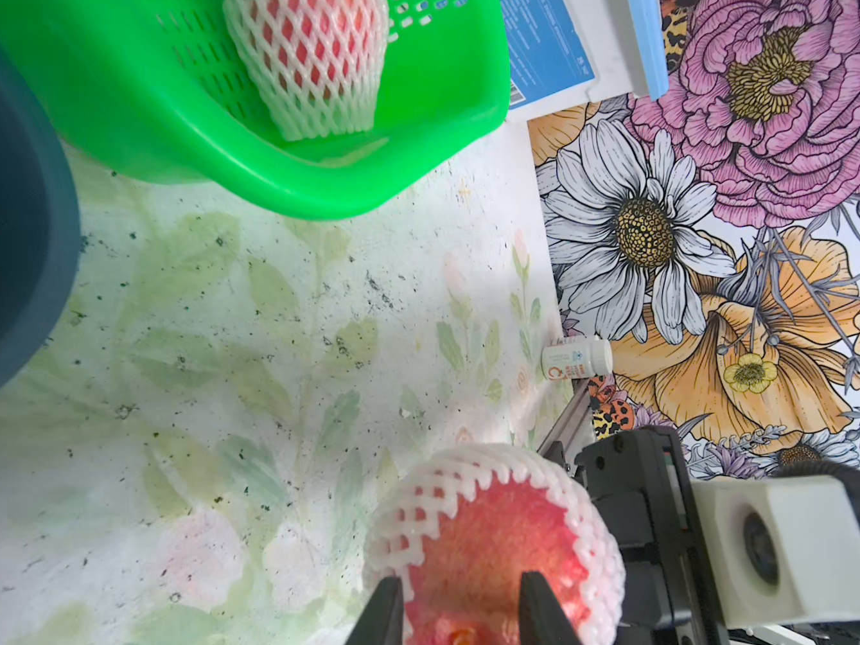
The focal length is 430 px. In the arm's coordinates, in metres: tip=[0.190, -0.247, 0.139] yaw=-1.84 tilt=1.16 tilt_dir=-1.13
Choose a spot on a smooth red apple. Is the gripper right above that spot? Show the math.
Smooth red apple: pixel (483, 550)
Going straight down, the gripper lands at: (434, 594)
Offset right in the picture ≈ 0.008 m
Offset up in the picture ≈ 0.007 m
Picture right, in the arm's axes = (cos(yaw), sin(yaw)) = (cos(-1.84), sin(-1.84)) = (-0.266, -0.964)
Picture up, in the arm's axes = (-sin(yaw), cos(yaw)) = (0.964, -0.266)
Move = offset right · picture right + offset up · picture up = 0.008 · (-0.266, -0.964) + 0.007 · (0.964, -0.266) = (0.005, -0.010) m
Goal = tip + move = (0.190, -0.247) + (0.005, -0.010) = (0.195, -0.257) m
Distance to move = √(0.005² + (-0.010)²) = 0.011 m
Lined up (within 0.02 m)? 0.011 < 0.02, so yes
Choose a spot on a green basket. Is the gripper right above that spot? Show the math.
Green basket: pixel (331, 191)
Going straight down, the gripper lands at: (434, 594)
Offset right in the picture ≈ -0.006 m
Offset up in the picture ≈ 0.101 m
Picture right, in the arm's axes = (cos(yaw), sin(yaw)) = (cos(-1.84), sin(-1.84)) = (-0.266, -0.964)
Picture up, in the arm's axes = (-sin(yaw), cos(yaw)) = (0.964, -0.266)
Move = offset right · picture right + offset up · picture up = -0.006 · (-0.266, -0.964) + 0.101 · (0.964, -0.266) = (0.099, -0.021) m
Goal = tip + move = (0.190, -0.247) + (0.099, -0.021) = (0.289, -0.268) m
Distance to move = √(0.099² + (-0.021)²) = 0.101 m
Lined up (within 0.02 m)? 0.101 ≥ 0.02, so no
